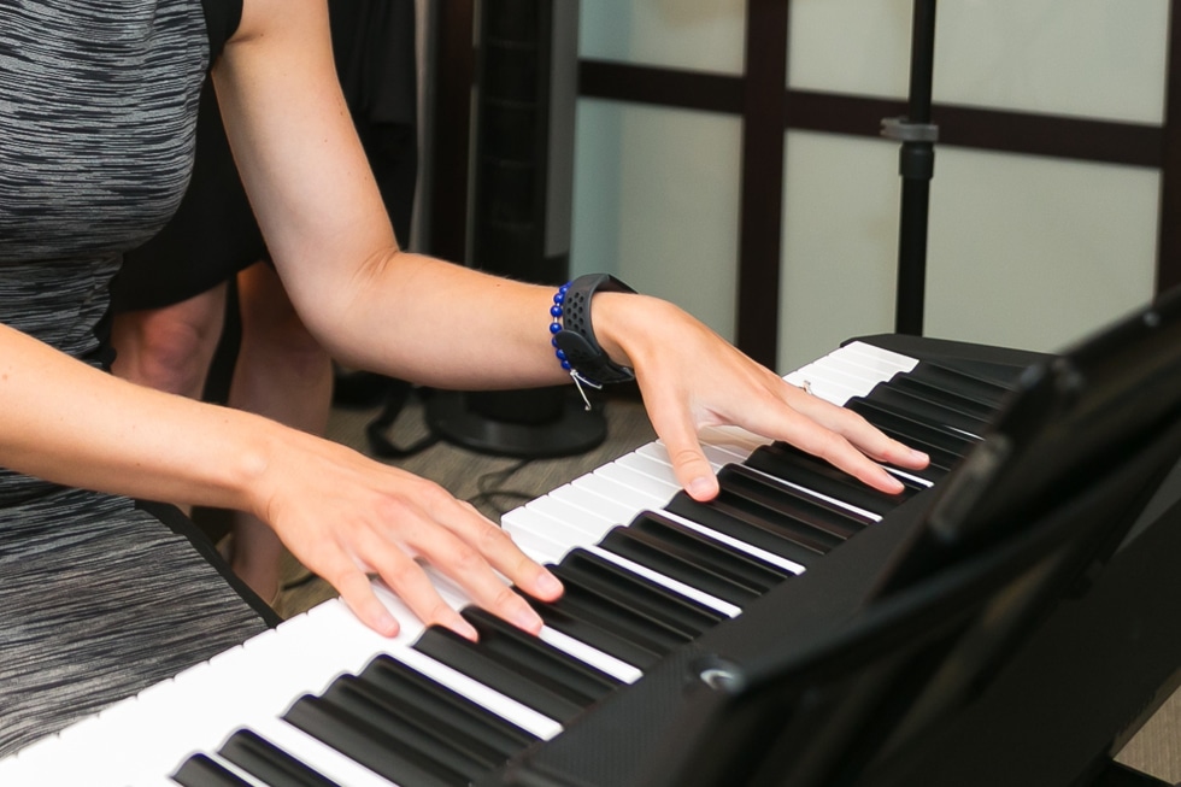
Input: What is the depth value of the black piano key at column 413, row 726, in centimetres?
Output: 97.0 centimetres
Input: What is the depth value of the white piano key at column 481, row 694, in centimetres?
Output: 98.8 centimetres
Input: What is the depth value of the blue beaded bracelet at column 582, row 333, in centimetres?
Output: 121.7 centimetres
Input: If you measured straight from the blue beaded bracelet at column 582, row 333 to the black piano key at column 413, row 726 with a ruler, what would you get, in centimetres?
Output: 31.7 centimetres
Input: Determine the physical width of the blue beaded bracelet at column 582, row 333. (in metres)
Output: 0.074 metres
